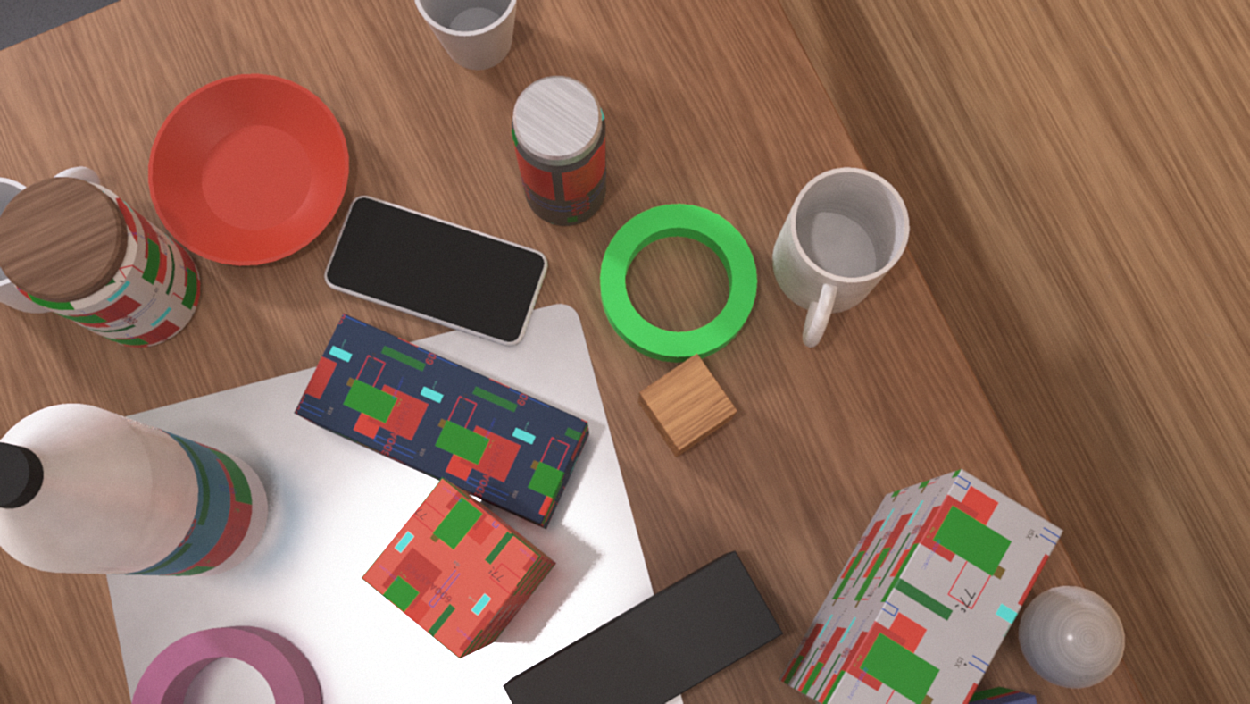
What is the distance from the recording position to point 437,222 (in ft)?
3.06

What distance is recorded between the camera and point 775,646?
0.89m

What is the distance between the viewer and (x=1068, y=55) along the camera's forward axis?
0.77 m

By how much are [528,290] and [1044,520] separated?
394mm

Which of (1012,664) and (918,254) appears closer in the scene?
(1012,664)

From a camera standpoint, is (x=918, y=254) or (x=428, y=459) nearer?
(x=428, y=459)

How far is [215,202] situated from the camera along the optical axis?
0.94 meters

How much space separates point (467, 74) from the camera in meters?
0.96

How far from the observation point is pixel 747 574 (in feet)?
2.71

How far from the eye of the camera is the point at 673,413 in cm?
87.2

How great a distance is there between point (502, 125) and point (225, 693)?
44.6 cm

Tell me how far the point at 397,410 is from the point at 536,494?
10.6 centimetres

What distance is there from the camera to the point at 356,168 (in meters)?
0.95

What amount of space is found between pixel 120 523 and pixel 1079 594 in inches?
23.31

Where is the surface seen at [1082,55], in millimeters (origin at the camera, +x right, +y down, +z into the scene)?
(267, -173, 754)

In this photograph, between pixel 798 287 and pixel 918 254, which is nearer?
pixel 798 287

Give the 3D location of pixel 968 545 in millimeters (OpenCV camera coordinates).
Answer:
(188, 106, 706)
